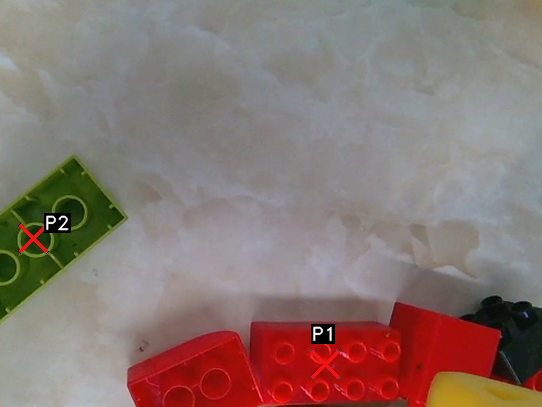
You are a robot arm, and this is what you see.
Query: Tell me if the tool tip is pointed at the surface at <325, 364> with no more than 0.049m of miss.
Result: no
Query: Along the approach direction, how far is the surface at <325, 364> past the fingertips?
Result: ~0.070m
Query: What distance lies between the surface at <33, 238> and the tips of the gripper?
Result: ~0.102m
